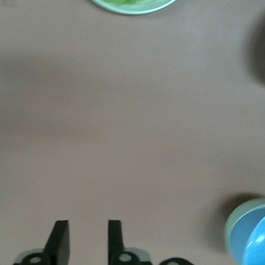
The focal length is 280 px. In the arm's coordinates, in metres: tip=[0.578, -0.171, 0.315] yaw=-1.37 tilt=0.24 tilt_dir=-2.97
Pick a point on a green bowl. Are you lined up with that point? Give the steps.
Green bowl: at (232, 223)
Going straight down, the gripper lands at: (100, 105)
Offset right in the image ≈ 0.222 m
Offset up in the image ≈ -0.200 m
Image right, in the arm's axes = (cos(yaw), sin(yaw)) = (cos(-1.37), sin(-1.37)) = (0.199, -0.980)
Image up, in the arm's axes = (-sin(yaw), cos(yaw)) = (0.980, 0.199)
Move = offset right * image right + offset up * image up = 0.222 * (0.199, -0.980) + (-0.200) * (0.980, 0.199) = (-0.152, -0.257) m
Goal = tip + move = (0.578, -0.171) + (-0.152, -0.257) = (0.426, -0.428) m
Distance to move = sqrt((-0.152)^2 + (-0.257)^2) = 0.299 m
Lined up (within 0.02 m)? 0.299 >= 0.02, so no
